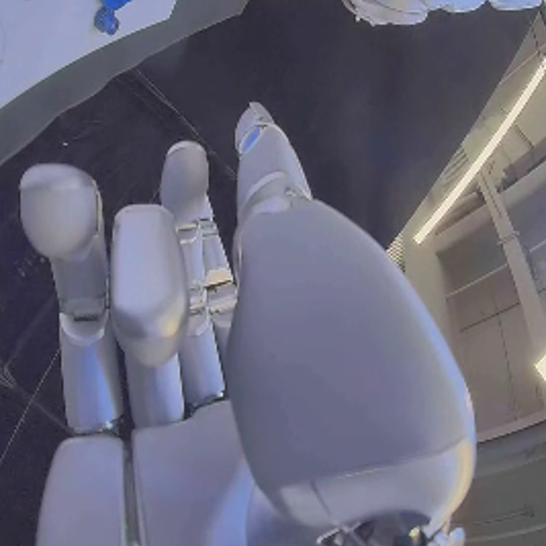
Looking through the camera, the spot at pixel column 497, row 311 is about 225.4 cm away.
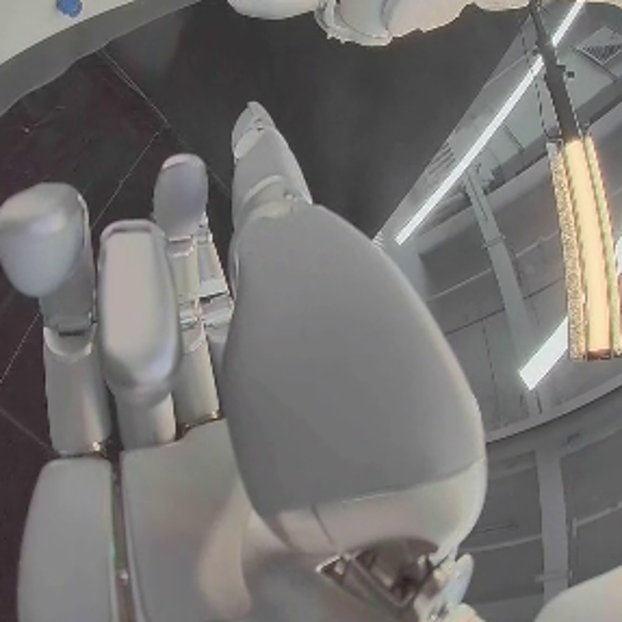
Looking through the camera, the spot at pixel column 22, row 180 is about 44.4 cm away.
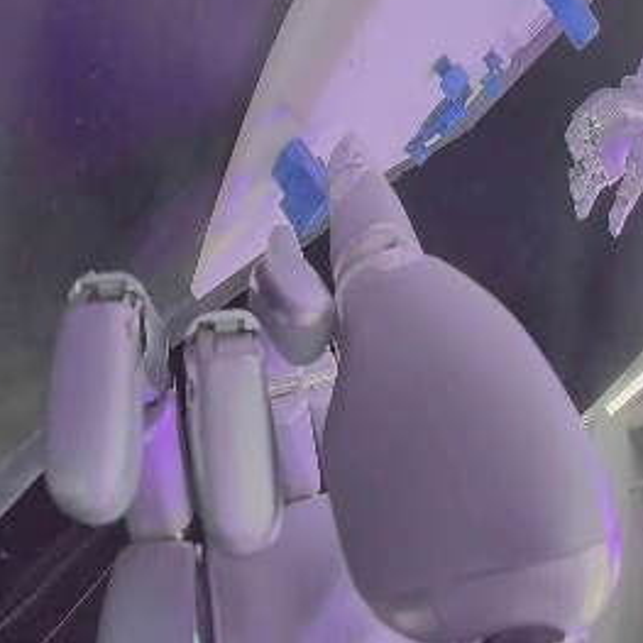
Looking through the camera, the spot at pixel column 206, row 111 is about 8.2 cm away.
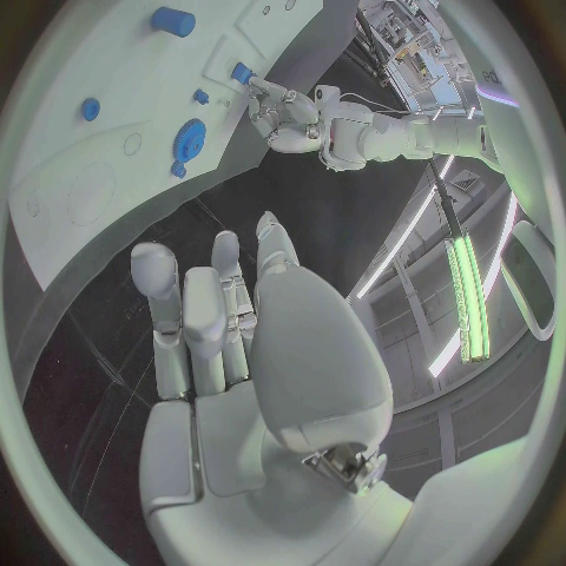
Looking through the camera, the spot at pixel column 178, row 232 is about 68.9 cm away.
